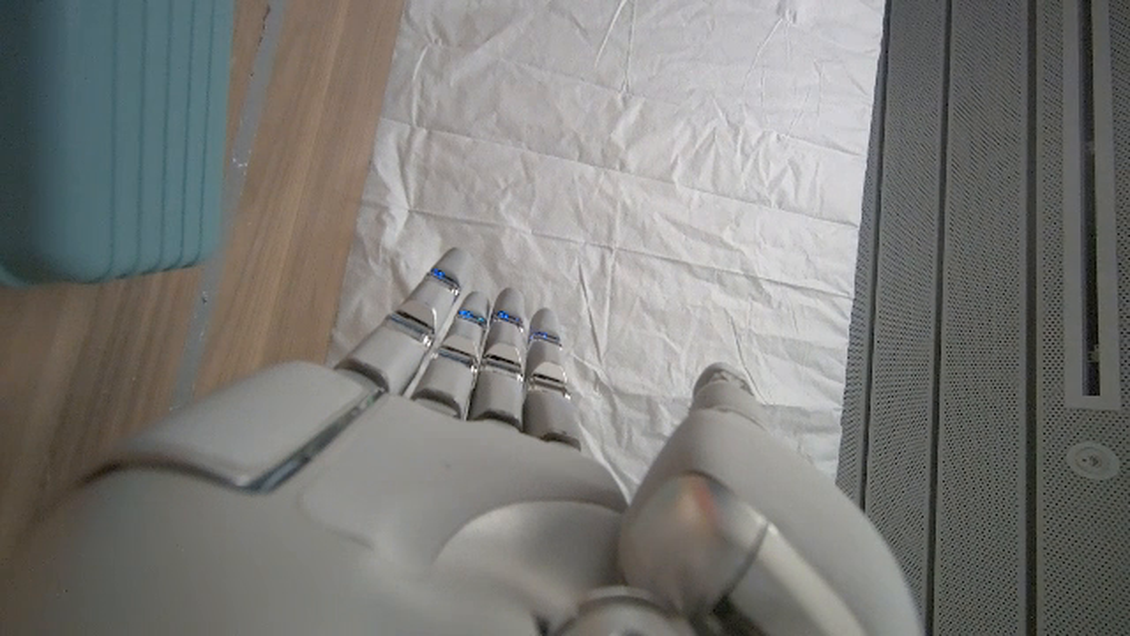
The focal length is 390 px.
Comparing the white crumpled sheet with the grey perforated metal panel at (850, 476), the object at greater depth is the grey perforated metal panel.
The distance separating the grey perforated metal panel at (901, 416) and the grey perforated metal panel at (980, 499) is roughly 267 mm.
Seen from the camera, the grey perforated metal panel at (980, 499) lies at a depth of 1043 mm.
